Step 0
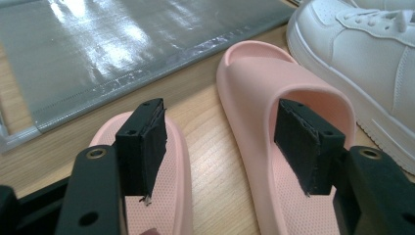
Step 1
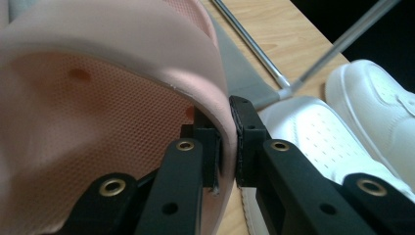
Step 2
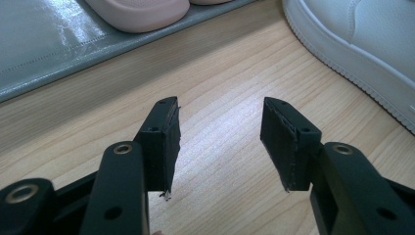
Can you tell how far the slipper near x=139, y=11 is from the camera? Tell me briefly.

Somewhere near 0.190 m.

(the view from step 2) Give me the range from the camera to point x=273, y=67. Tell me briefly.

Around 0.220 m.

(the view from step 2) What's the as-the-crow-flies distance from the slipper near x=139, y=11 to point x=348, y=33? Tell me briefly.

It comes to 0.206 m.

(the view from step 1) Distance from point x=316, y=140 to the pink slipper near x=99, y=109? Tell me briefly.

About 0.148 m apart.

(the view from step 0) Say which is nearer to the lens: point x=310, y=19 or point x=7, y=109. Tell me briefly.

Point x=7, y=109, by the look of it.

